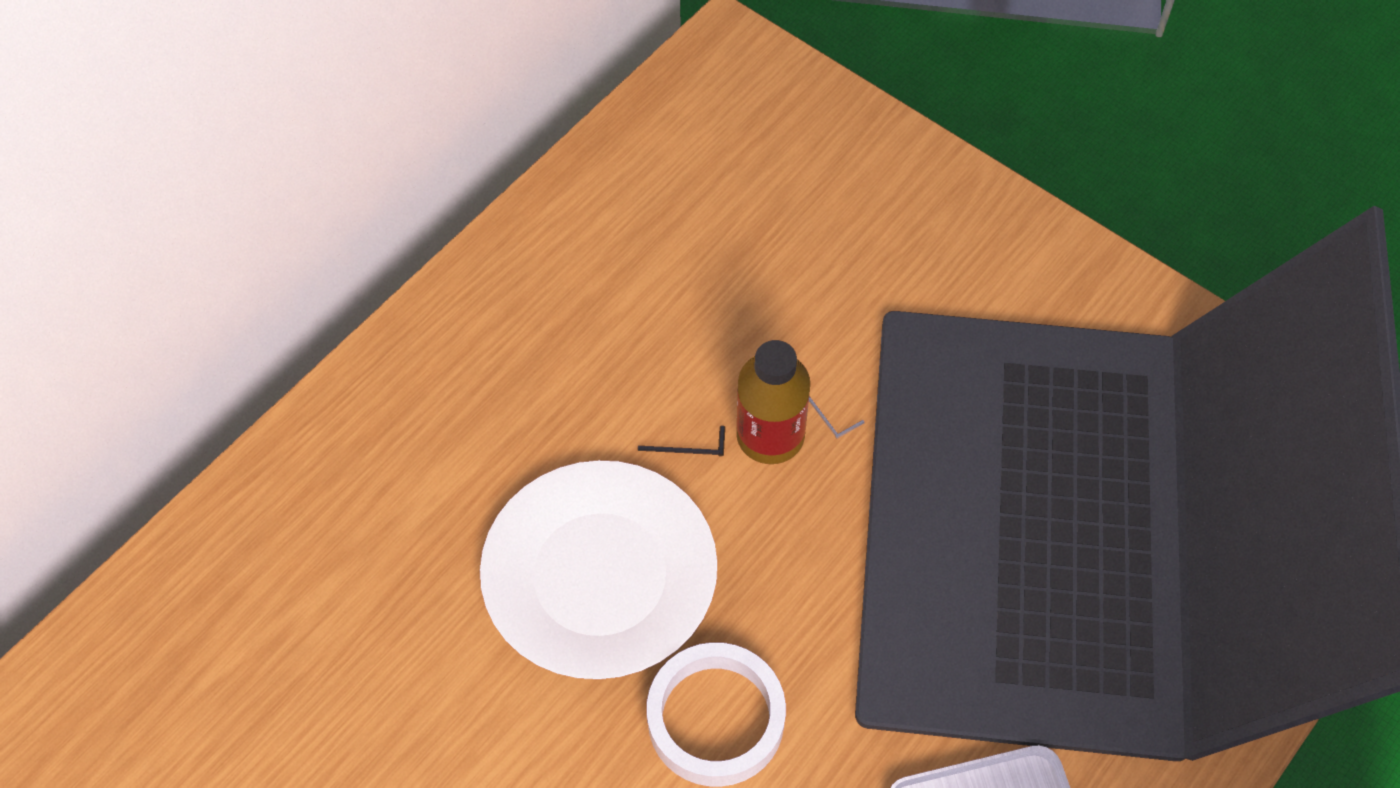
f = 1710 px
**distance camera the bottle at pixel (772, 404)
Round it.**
1.2 m.

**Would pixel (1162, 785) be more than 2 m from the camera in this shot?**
No.

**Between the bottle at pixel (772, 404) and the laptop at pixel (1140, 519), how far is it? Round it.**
0.3 m.

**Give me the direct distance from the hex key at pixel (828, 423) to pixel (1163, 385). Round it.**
0.3 m.

